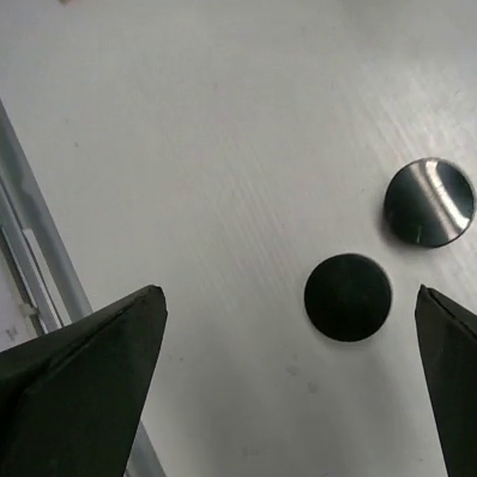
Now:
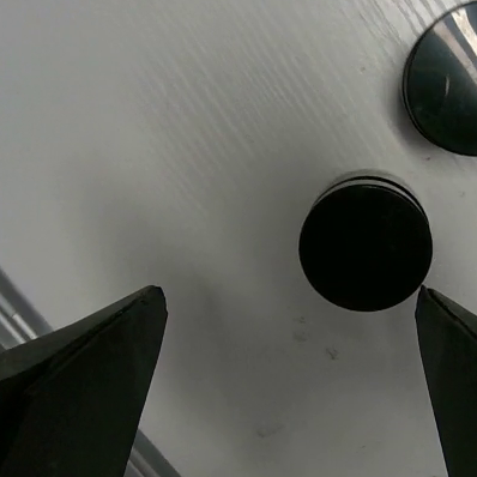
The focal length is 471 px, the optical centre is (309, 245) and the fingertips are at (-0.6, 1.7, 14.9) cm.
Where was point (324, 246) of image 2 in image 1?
[321, 290]
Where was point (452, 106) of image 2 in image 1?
[413, 212]
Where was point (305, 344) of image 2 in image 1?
[295, 378]
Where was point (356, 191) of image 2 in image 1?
[346, 257]
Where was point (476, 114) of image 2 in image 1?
[426, 220]
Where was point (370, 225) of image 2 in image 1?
[353, 280]
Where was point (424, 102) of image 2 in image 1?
[395, 209]
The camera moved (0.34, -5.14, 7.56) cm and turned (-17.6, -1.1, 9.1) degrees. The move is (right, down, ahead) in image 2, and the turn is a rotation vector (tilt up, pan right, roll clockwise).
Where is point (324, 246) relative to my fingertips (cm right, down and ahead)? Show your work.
Same point in image 1: (321, 290)
Lens distortion: small
With the camera's turn undone = (321, 290) rotated by (17.6, 1.1, -9.1) degrees = (326, 141)
Disparity in y = 141 − 246 = -105 px
Pixels from centre = 141 − 245 = -104 px
Depth = (focal length × move down − pixels from centre × move ahead) / disparity = (471 × (-5.14) − (-104) × 7.56) / (-105) = (-2420.94 − (-786.24)) / (-105) = -1634.7 / (-105) = 15.6 cm
Right of the camera = (x − centre x) × depth / focal length = (324 − 309) × 15.6 / 471 = 0.5 cm
Down from the camera = (y − centre y) × depth / focal length = (246 − 245) × 15.6 / 471 = 0.0 cm
Offset = (right, down, depth) − fingertips = (0.5, 0.0, 15.6) − (-0.6, 1.7, 14.9) = (1.1, -1.7, 0.7) cm
Between the fingers? no
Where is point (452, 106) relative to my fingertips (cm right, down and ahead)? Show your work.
Same point in image 1: (413, 212)
Lens distortion: small
With the camera's turn undone = (413, 212) rotated by (17.6, 1.1, -9.1) degrees = (412, 40)
Disparity in y = 40 − 106 = -66 px
Pixels from centre = 40 − 245 = -205 px
Depth = (focal length × move down − pixels from centre × move ahead) / disparity = (471 × (-5.14) − (-205) × 7.56) / (-66) = (-2420.94 − (-1549.8)) / (-66) = -871.14 / (-66) = 13.2 cm
Right of the camera = (x − centre x) × depth / focal length = (452 − 309) × 13.2 / 471 = 4.0 cm
Down from the camera = (y − centre y) × depth / focal length = (106 − 245) × 13.2 / 471 = -3.9 cm
Offset = (right, down, depth) − fingertips = (4.0, -3.9, 13.2) − (-0.6, 1.7, 14.9) = (4.6, -5.6, -1.7) cm
Between the fingers? no
